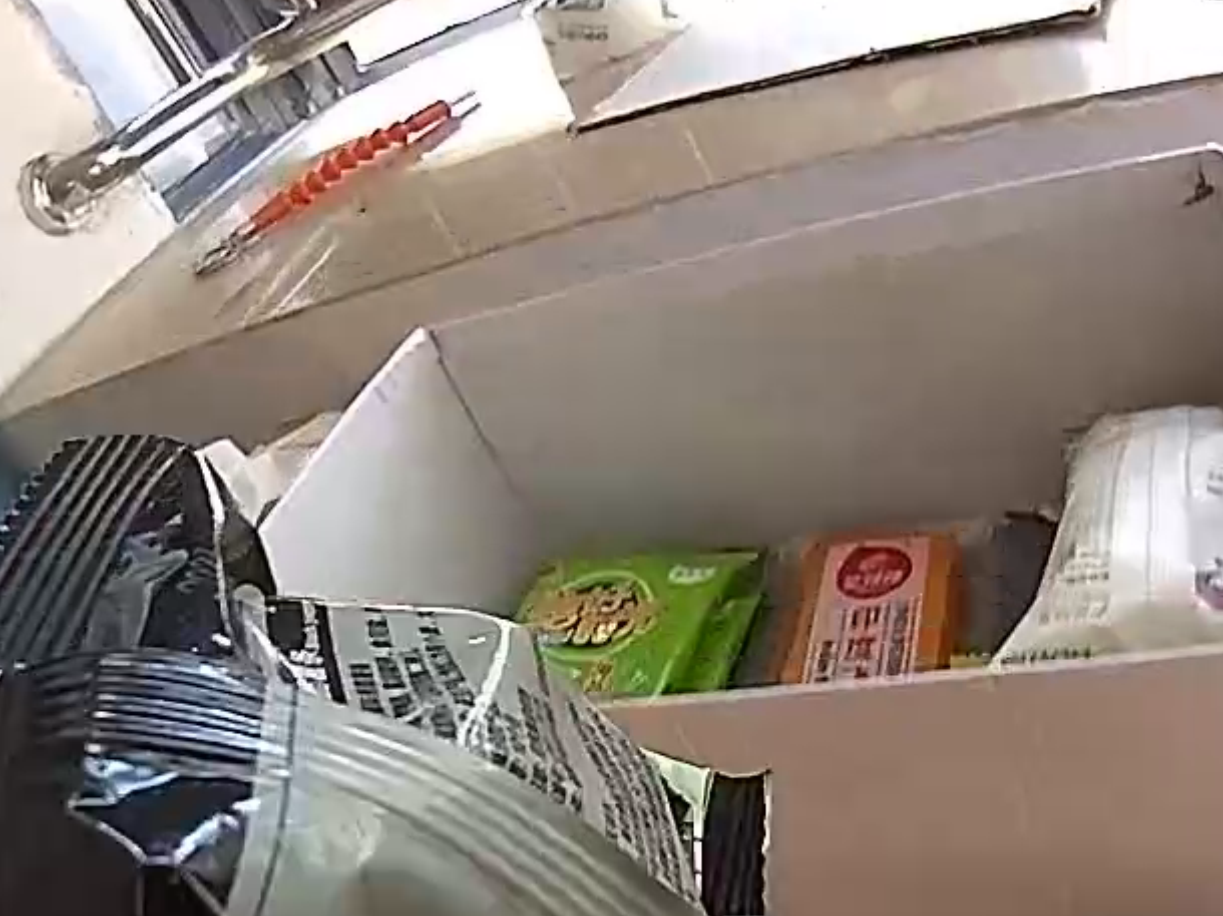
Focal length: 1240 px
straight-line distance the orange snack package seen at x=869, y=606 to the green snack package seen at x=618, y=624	8.3 cm.
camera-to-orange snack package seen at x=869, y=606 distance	37.6 cm.
